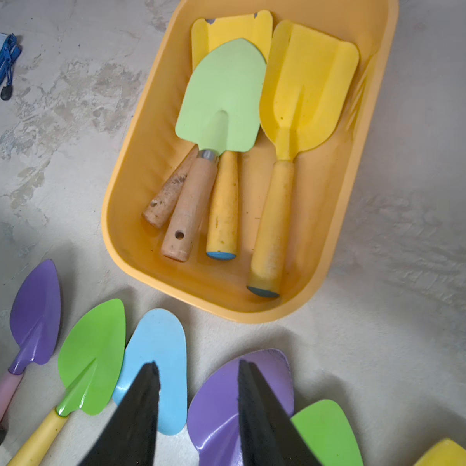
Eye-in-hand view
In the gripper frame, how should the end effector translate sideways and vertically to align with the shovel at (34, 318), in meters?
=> left 0.167 m, down 0.106 m
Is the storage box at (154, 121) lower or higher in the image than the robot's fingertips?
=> higher
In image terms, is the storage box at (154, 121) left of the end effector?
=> yes
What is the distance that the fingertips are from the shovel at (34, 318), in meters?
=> approximately 0.241 m
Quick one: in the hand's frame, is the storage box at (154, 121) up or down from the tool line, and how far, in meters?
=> up 0.065 m
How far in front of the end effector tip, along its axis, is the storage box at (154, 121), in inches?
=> approximately 7.2 in
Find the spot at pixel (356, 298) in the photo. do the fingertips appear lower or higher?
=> lower
